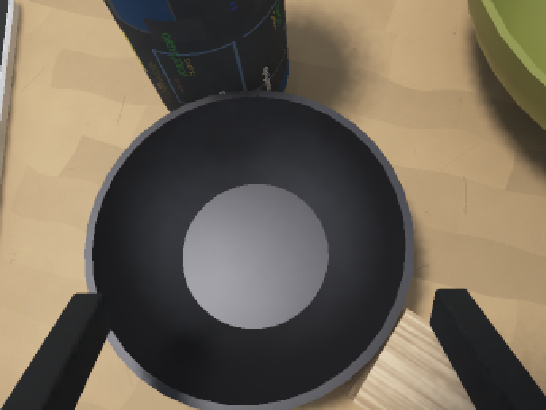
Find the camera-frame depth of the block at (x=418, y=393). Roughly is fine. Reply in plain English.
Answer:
Looks like 14 centimeters.
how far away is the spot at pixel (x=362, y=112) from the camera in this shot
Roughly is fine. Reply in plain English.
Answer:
Roughly 21 centimeters.
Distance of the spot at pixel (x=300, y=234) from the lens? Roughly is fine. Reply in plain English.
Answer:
Approximately 19 centimeters.
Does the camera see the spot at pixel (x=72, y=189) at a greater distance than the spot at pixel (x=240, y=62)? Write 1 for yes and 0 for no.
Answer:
1
